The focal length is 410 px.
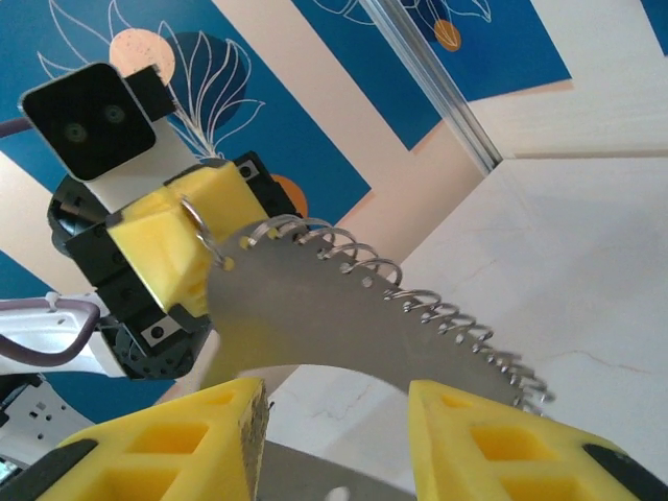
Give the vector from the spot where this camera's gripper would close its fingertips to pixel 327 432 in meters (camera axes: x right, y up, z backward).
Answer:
(-0.008, -0.229, -0.496)

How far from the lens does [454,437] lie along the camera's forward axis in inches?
2.59

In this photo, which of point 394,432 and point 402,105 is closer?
point 394,432

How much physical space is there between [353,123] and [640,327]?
57.1cm

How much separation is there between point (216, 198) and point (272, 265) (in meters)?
0.032

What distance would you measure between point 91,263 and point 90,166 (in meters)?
0.044

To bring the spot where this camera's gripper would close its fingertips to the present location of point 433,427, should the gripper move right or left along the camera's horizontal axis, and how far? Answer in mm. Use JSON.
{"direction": "right", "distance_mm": 16}

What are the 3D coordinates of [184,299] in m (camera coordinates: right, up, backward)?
(-0.050, -0.017, -0.140)

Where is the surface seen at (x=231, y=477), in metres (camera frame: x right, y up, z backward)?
(-0.017, -0.038, -0.068)

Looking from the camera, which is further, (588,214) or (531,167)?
(531,167)

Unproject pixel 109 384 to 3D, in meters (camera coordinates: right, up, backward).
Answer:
(-0.414, -0.249, -0.756)

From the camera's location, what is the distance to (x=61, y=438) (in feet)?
1.345

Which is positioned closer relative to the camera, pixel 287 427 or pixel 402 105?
pixel 287 427

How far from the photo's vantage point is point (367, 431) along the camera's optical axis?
0.536 metres

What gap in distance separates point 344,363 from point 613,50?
57.6cm

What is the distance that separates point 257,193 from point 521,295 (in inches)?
16.93

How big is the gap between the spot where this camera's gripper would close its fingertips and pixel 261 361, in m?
0.033

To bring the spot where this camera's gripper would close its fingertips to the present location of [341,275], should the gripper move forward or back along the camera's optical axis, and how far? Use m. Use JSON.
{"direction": "forward", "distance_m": 0.029}

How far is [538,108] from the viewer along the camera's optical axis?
0.669m

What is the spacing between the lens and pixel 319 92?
76.2 cm

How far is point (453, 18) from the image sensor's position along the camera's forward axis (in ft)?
2.171

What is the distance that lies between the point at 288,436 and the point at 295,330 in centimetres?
59.3

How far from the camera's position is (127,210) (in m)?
0.156

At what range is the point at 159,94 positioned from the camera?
196 millimetres

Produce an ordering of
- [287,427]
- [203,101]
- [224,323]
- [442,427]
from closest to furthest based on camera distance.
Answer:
[442,427] < [224,323] < [287,427] < [203,101]

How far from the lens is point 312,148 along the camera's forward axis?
0.777m

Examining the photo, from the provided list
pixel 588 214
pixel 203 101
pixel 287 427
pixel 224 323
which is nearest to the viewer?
pixel 224 323
